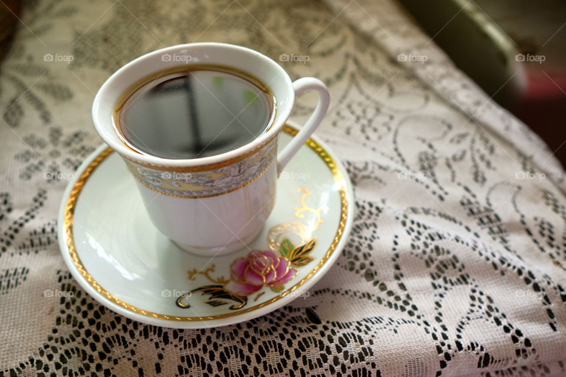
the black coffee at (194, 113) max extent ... 7.1 centimeters
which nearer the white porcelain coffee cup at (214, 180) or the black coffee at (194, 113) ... The white porcelain coffee cup
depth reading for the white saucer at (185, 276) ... 25.8 centimeters
